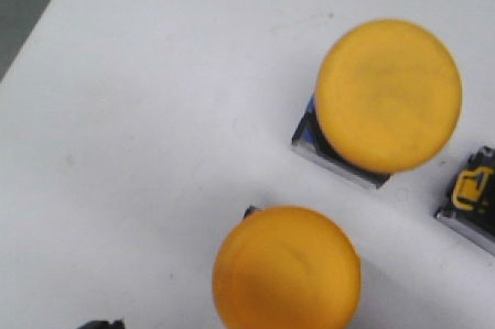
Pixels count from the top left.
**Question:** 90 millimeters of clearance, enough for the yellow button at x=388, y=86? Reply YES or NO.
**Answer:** YES

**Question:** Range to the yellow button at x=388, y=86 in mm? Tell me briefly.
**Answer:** It's 138 millimeters away.

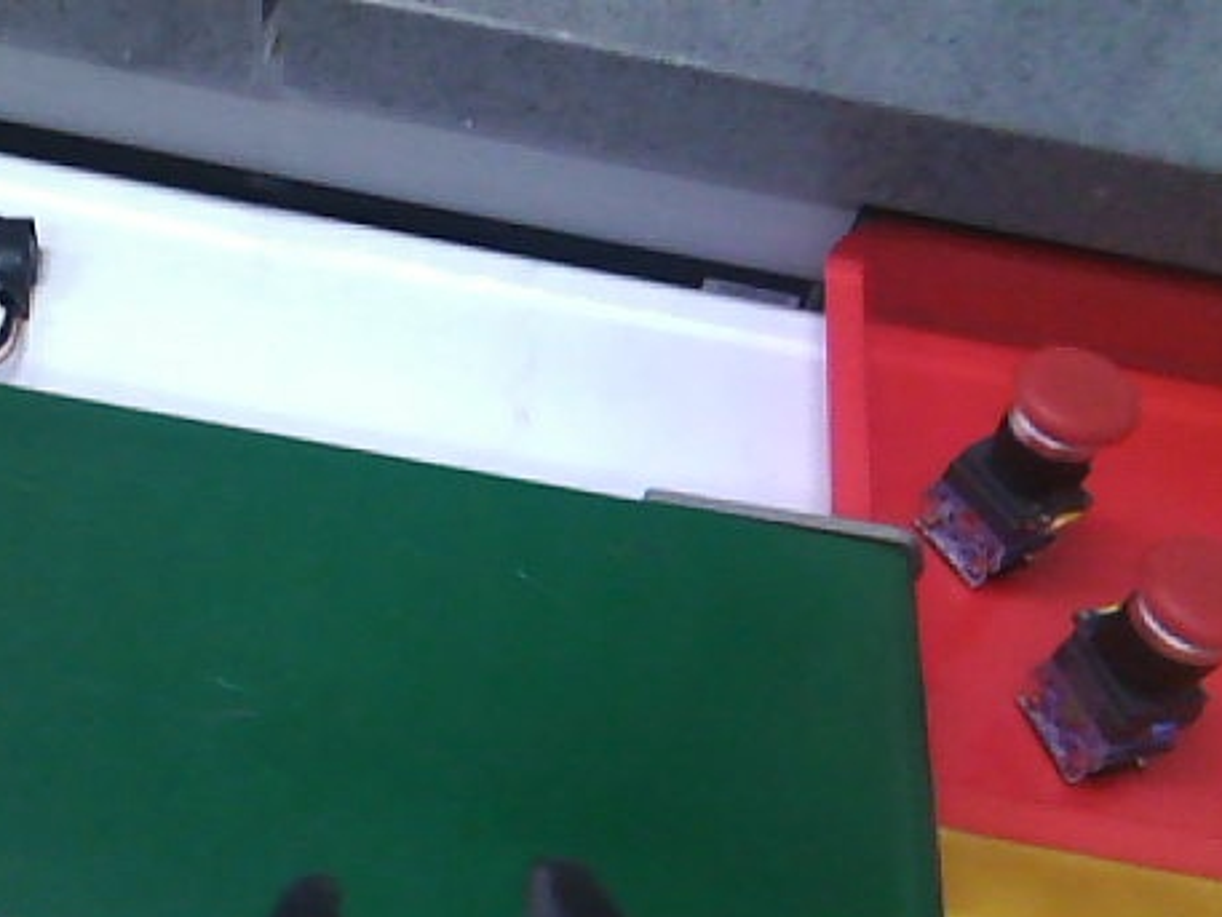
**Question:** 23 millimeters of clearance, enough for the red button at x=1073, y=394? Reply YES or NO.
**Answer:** NO

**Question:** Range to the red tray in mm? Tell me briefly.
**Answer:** It's 506 millimeters away.

